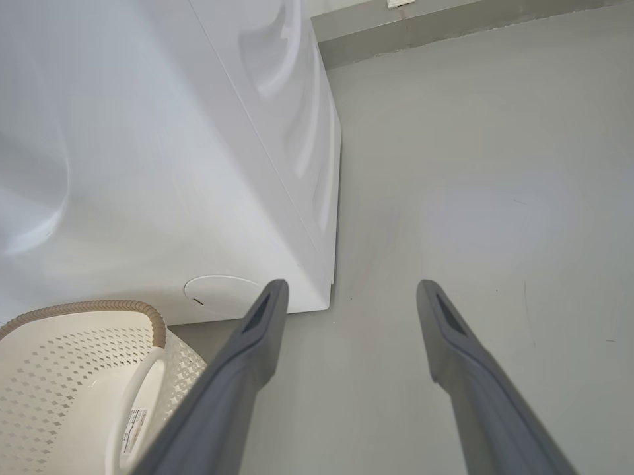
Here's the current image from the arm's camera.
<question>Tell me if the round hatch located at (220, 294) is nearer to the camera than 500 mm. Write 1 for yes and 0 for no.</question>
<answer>1</answer>
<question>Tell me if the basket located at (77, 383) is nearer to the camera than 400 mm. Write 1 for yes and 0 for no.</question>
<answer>0</answer>
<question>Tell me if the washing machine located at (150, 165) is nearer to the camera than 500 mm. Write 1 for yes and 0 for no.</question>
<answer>1</answer>
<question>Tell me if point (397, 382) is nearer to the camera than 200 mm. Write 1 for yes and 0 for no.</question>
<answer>0</answer>
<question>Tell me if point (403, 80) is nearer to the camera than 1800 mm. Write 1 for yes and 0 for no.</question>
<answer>1</answer>
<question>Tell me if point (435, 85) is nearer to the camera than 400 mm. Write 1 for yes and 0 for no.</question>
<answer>0</answer>
